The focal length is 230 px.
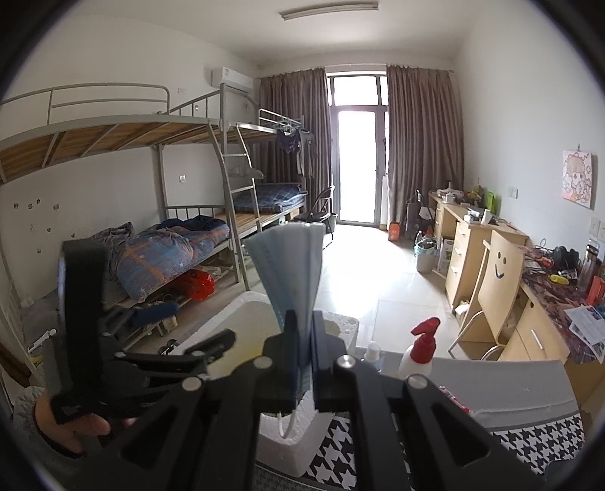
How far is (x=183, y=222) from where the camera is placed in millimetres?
1972

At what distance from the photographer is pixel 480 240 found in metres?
1.281

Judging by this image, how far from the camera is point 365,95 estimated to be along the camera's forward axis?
117.09 inches

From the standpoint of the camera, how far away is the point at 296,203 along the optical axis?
335.3 centimetres

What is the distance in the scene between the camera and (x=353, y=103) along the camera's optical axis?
10.165 ft

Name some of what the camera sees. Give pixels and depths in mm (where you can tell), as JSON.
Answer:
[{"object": "folded blue face mask", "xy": [291, 272], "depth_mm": 114}, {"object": "grey mat", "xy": [491, 382]}]

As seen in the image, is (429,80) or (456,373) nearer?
(456,373)

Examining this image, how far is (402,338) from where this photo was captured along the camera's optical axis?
1.444 meters

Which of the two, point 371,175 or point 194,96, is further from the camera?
point 371,175

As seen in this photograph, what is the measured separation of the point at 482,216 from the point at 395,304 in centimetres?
103.4

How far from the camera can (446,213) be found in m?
2.058

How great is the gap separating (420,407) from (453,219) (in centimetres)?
252.9

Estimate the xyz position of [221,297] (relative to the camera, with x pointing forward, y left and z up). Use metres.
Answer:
(1.926, 0.719, -0.351)

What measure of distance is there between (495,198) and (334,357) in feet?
8.603

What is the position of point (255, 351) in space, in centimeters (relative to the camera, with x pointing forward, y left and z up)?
(34.1, 7.5, -15.0)

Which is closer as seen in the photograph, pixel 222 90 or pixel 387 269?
pixel 222 90

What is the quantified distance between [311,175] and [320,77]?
172.9 centimetres

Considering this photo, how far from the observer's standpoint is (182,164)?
7.781 feet
